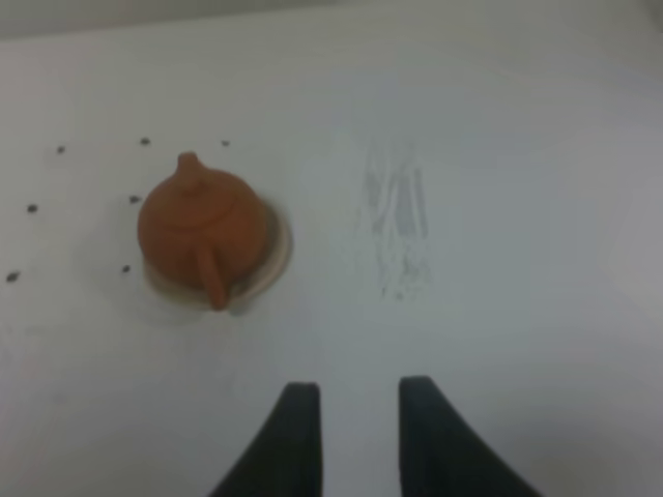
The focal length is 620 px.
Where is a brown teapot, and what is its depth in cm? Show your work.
Location: (203, 217)
Edges: (150, 193), (258, 265)
Size in pixels = √((258 - 150)² + (265 - 193)²) = 130 px
Physical size ≈ 8.9 cm
Distance = focal length × physical size / size in pixels = 620 × 8.9 / 130 = 42.4 cm
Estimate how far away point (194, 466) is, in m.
0.098
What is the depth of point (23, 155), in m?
0.576
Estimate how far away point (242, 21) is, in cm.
68.3
